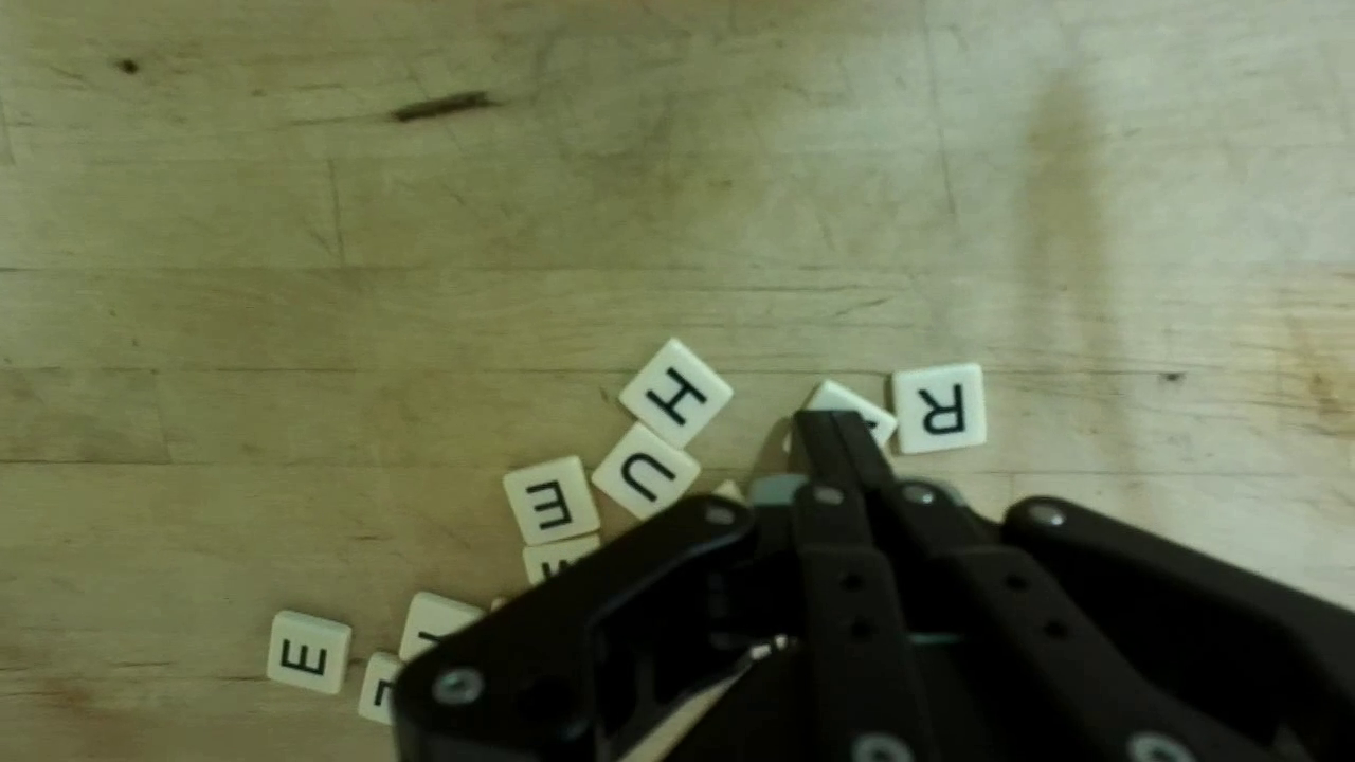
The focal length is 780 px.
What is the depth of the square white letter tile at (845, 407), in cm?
17.5
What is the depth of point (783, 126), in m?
0.16
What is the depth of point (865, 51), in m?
0.15
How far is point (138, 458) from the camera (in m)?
0.19
